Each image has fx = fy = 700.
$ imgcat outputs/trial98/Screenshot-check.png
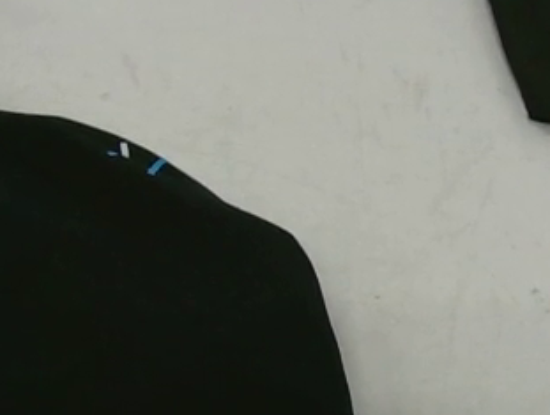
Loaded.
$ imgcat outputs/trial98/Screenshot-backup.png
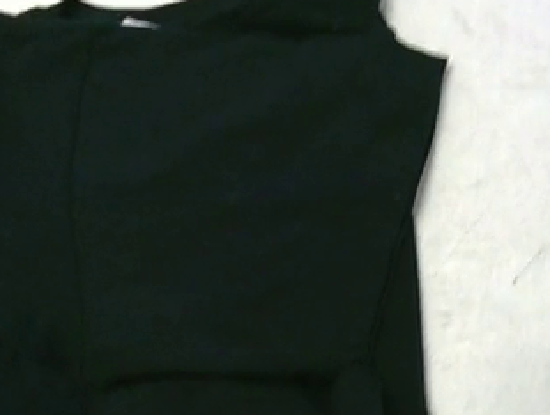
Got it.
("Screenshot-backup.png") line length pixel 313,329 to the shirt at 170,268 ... 7.4cm.
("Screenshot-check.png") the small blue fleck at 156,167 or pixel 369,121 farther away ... Pixel 369,121.
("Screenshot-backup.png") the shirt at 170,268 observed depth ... 31.6cm.
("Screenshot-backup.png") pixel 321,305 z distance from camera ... 29.1cm.
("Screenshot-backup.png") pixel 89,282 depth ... 32.1cm.
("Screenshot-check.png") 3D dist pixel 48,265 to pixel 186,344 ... 6.6cm.
